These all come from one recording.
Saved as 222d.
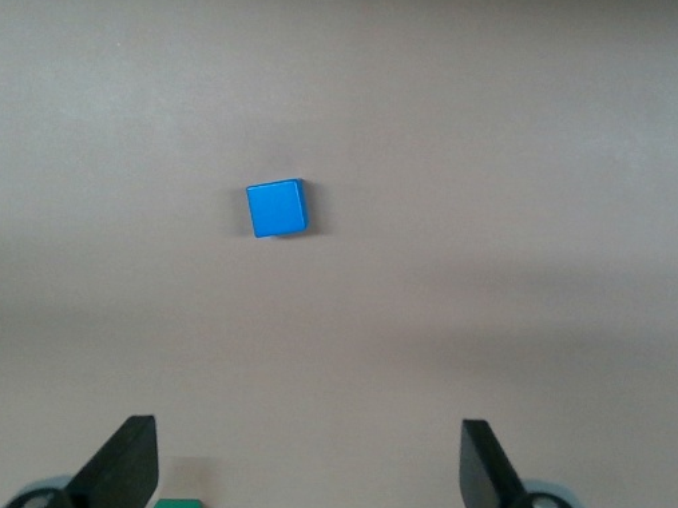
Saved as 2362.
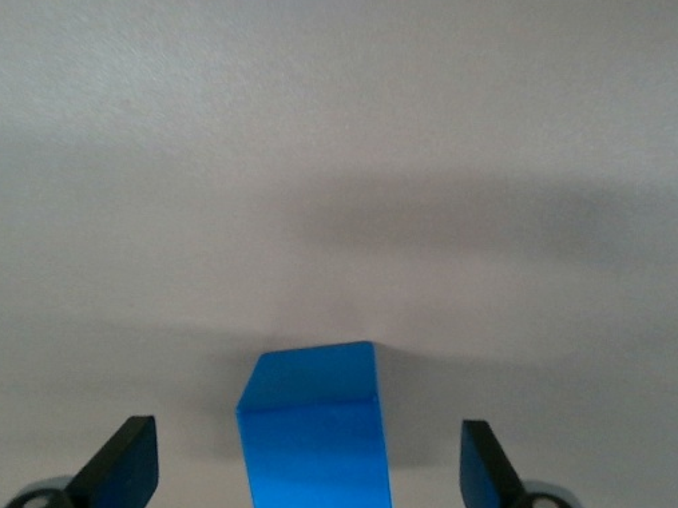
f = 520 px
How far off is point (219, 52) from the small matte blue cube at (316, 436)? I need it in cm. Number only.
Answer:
14.7
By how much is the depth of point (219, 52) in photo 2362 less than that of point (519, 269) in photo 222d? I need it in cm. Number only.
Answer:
34.8
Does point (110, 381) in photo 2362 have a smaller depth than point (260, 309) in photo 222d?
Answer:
yes
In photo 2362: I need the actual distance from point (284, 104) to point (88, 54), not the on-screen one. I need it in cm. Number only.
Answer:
7.9
